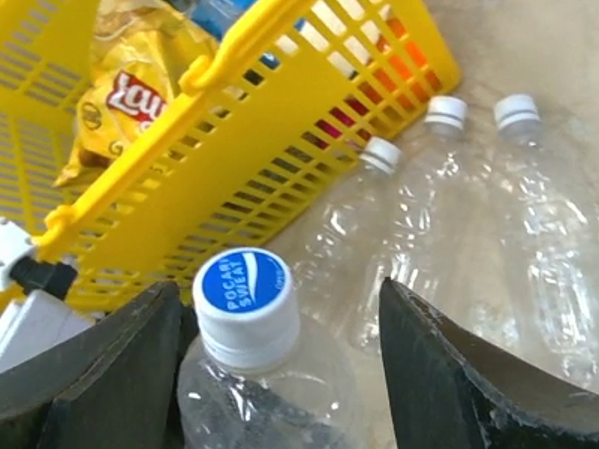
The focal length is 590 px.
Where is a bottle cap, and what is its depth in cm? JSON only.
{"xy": [447, 110], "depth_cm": 46.6}
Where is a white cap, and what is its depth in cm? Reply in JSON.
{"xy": [244, 294], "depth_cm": 16.8}
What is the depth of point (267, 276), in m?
0.172
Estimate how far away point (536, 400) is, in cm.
7.4
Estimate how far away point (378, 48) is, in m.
0.423
